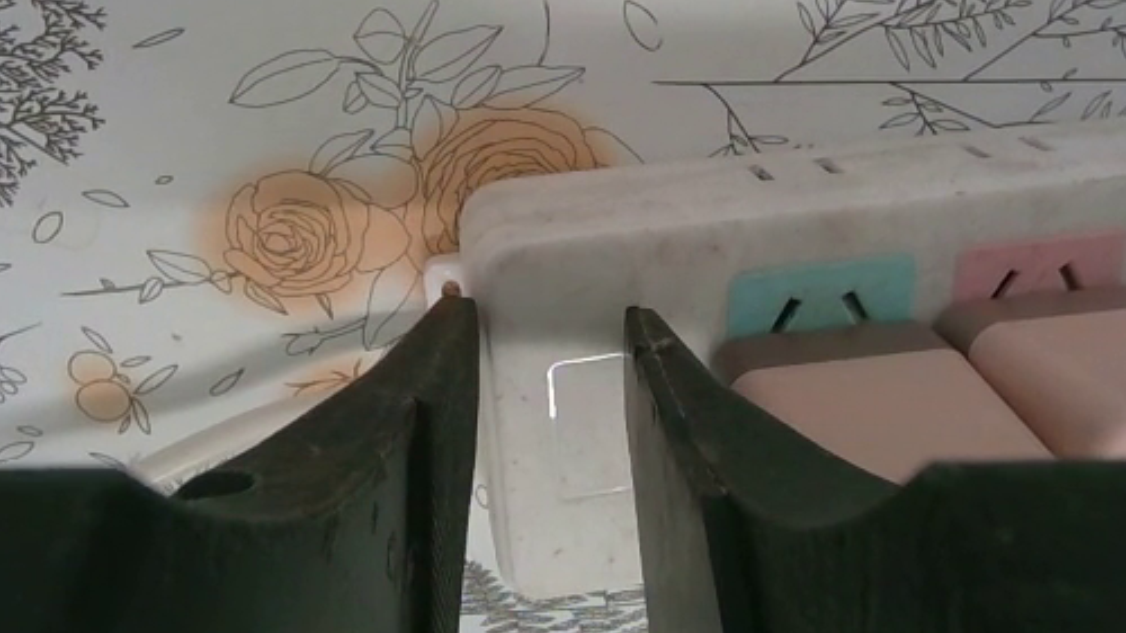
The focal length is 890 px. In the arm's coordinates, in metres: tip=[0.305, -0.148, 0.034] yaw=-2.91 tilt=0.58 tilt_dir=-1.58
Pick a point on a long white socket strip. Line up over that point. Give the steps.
Long white socket strip: at (566, 251)
Going straight down, the gripper lands at: (548, 320)
Gap right in the picture ≈ 0.003 m
Gap up in the picture ≈ 0.013 m
Picture right, in the arm's axes = (cos(yaw), sin(yaw)) = (cos(-2.91), sin(-2.91)) = (-0.973, -0.230)
Picture up, in the arm's axes = (-sin(yaw), cos(yaw)) = (0.230, -0.973)
Move = gap right × picture right + gap up × picture up = 0.003 × (-0.973, -0.230) + 0.013 × (0.230, -0.973) = (0.000, -0.013) m
Goal = tip + move = (0.305, -0.148) + (0.000, -0.013) = (0.305, -0.161) m
Length of the move = √(0.000² + (-0.013)²) = 0.013 m
Lined up to begin with (within 0.02 m)? 0.013 < 0.02, so yes
